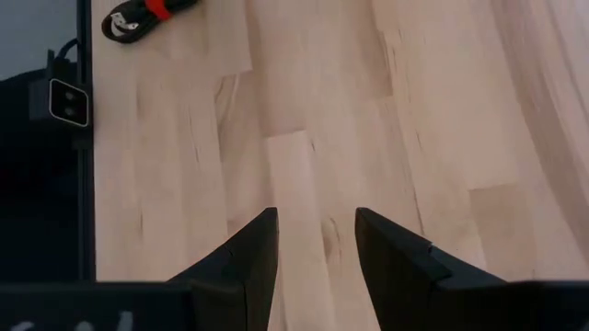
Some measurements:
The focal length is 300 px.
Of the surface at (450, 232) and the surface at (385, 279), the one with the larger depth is the surface at (450, 232).
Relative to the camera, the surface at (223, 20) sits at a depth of 13.5 inches.
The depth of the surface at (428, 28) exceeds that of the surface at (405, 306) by 9.5 inches.
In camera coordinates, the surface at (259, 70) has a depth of 12.9 inches.
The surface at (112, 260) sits 12.3 inches from the camera.
